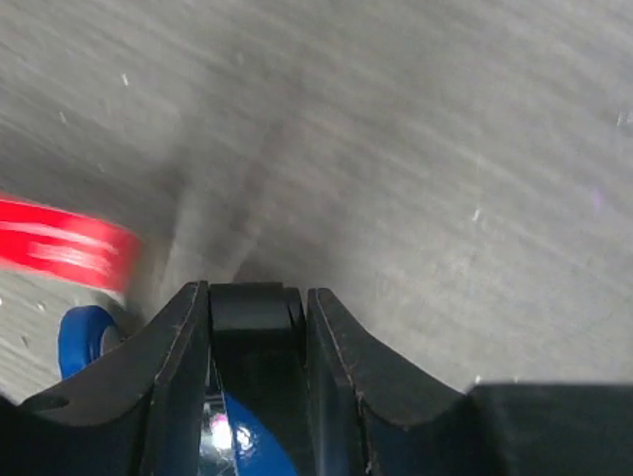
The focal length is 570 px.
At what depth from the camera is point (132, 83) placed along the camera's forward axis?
0.155m

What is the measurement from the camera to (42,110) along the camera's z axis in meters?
0.155

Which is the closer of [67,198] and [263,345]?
[263,345]

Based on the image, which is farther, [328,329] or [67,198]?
[67,198]

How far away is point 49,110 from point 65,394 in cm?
10.7

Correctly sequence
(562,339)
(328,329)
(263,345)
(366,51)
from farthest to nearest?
(562,339) > (366,51) > (263,345) > (328,329)

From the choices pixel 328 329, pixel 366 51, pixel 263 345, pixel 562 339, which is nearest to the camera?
pixel 328 329

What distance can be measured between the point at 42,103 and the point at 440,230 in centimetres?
12.0

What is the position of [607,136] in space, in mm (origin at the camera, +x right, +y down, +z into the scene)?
(81, -28, 165)

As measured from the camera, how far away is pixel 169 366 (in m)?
0.088

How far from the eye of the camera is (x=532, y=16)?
0.157 meters

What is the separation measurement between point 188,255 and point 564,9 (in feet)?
0.407

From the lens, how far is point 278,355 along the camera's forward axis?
13.5cm

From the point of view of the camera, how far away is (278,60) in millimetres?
156

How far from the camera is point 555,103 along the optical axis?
0.162 metres

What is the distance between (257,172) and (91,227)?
2.00 inches

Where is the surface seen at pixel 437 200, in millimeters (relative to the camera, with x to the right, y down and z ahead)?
(34, -11, 166)

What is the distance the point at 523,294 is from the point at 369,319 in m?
0.046

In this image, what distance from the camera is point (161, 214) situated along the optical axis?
163 millimetres

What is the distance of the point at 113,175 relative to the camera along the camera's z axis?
160 millimetres

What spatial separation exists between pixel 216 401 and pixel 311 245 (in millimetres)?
53

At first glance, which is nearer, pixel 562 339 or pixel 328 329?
pixel 328 329

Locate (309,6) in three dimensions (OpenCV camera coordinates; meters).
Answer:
(-0.002, -0.063, 0.153)
